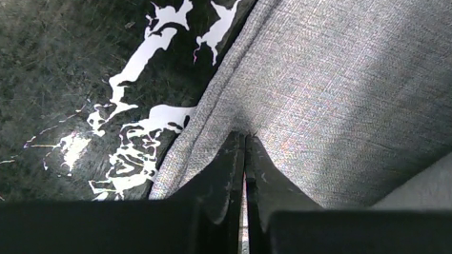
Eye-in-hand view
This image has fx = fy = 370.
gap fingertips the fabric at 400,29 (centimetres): 7.3
